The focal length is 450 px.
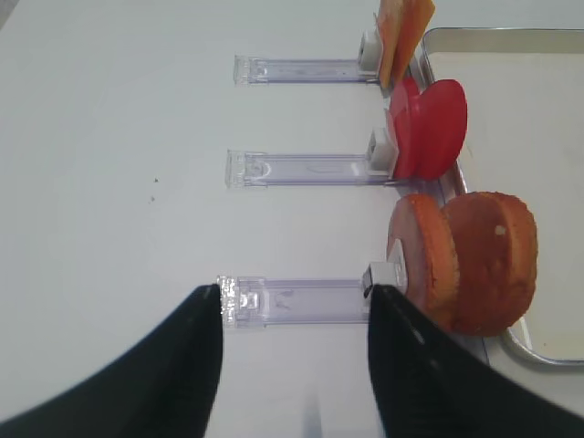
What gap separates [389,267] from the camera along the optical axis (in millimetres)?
300

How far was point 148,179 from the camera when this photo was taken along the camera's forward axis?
1.291 feet

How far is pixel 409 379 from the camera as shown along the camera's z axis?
3.40 inches

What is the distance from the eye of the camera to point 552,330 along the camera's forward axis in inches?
12.75

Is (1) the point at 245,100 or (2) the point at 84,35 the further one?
(2) the point at 84,35

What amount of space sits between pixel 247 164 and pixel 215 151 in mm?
34

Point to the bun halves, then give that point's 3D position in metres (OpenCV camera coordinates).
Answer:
(465, 260), at (0.111, 0.040, 0.289)

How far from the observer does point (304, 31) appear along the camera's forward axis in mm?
524

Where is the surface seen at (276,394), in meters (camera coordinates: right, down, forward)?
(-0.011, 0.128, 0.294)

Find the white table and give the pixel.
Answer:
(109, 163)

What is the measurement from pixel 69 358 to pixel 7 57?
35.0 cm

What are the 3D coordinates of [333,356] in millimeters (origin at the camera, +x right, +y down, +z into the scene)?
(28, 108, 308)

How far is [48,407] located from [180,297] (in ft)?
0.90

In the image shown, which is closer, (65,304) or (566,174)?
(65,304)

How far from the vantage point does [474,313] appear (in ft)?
0.89

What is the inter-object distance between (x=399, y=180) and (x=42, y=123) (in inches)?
13.32

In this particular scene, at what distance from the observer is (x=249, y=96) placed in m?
0.46

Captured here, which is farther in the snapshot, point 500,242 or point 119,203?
point 119,203

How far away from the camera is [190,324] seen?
9.3 cm
